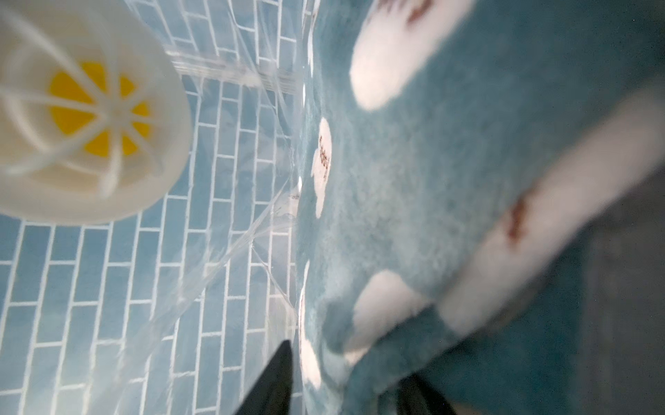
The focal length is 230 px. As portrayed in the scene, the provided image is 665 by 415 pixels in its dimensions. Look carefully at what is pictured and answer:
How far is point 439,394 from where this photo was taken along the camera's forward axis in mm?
73

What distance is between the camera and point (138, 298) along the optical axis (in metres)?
0.432

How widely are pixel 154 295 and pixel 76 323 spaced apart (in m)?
0.118

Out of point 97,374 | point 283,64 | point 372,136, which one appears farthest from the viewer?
point 283,64

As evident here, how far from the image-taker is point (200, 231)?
0.477 meters

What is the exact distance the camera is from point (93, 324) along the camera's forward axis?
1.341 ft

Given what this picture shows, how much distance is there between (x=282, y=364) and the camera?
0.076m

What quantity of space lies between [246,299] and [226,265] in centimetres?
7.7

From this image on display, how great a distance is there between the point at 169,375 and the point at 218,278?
176 mm

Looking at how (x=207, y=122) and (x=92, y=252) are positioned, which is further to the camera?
(x=207, y=122)

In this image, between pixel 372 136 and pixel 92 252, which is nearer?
pixel 372 136

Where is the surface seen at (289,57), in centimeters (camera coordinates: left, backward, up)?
(10.3, -52.0, 32.6)

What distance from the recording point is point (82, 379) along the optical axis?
1.296ft

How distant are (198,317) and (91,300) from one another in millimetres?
175

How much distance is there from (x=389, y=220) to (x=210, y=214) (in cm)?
50.9

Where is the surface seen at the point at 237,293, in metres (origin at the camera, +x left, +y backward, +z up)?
(0.201, -0.482, -0.152)

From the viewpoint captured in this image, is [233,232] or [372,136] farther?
[233,232]

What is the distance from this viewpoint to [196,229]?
1.561ft

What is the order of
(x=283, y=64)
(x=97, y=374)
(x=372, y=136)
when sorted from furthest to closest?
(x=283, y=64), (x=97, y=374), (x=372, y=136)

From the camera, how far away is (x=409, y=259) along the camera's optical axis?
67 millimetres

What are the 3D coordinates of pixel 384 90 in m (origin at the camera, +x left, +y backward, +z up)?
(-0.012, -0.059, 0.029)

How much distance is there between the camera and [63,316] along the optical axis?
0.398 meters

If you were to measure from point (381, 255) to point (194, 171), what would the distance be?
0.536 meters
